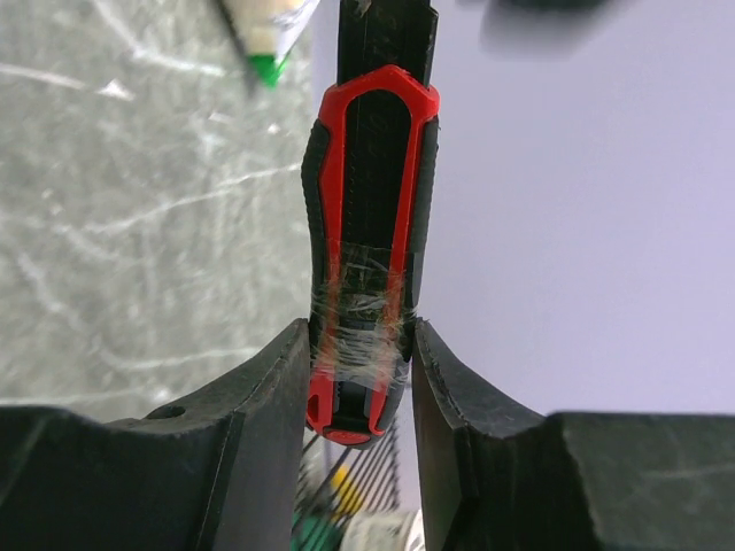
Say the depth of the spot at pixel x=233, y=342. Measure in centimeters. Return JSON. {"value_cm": 45.2}
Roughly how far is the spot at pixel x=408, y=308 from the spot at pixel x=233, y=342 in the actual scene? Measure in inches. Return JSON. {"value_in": 14.2}
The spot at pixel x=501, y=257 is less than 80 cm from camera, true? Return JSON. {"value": true}
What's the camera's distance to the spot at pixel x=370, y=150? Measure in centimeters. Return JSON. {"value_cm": 10.6}
